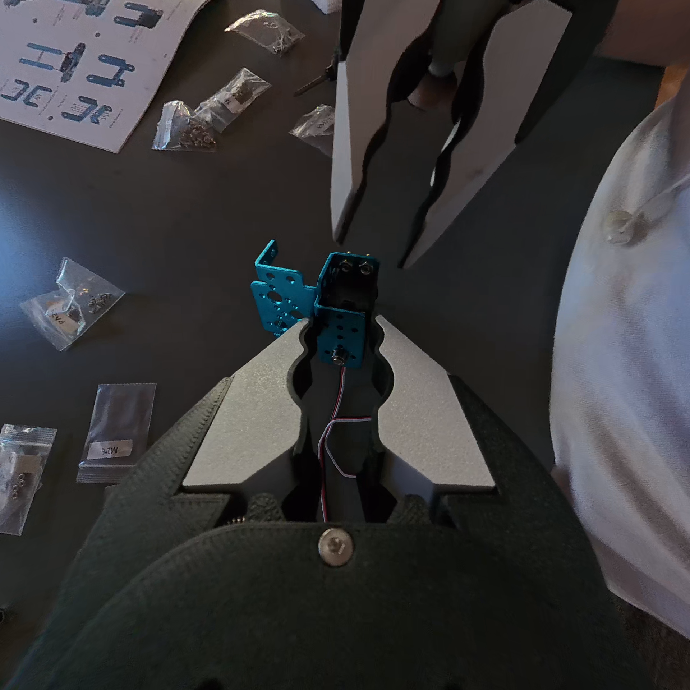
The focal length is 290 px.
### Tell me the distance between the point at (470, 191) and the point at (597, 420). Answer in mm.
Roughly 120 mm.

### quick q: the point at (576, 138) under 500 mm from the cam? Answer yes or no.
Yes

### I'm trying to figure out if the point at (470, 191) or the point at (511, 220) is closer to the camera. Which?
That would be the point at (470, 191).

